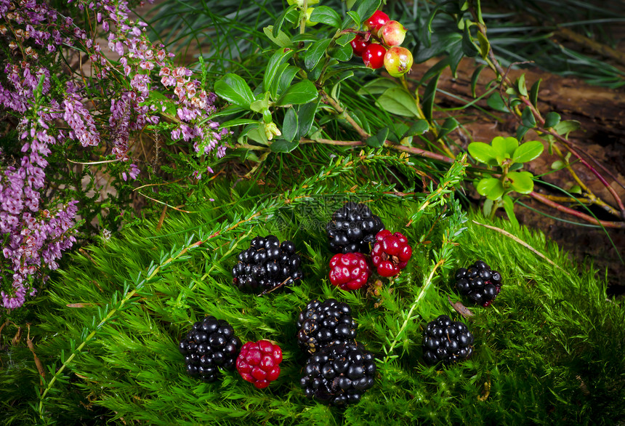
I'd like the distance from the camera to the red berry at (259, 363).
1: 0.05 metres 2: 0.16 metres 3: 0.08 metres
2
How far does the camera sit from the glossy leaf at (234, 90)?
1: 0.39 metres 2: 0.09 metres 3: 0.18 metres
3
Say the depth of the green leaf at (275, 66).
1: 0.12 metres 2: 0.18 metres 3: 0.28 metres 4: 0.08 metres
2
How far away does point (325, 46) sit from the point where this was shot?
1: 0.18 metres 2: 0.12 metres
1
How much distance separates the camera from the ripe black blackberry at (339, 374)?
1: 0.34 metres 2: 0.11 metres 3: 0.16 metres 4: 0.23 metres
3
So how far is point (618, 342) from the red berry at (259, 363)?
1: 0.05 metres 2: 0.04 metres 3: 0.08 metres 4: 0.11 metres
4
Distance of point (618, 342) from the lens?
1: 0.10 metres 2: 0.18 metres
2
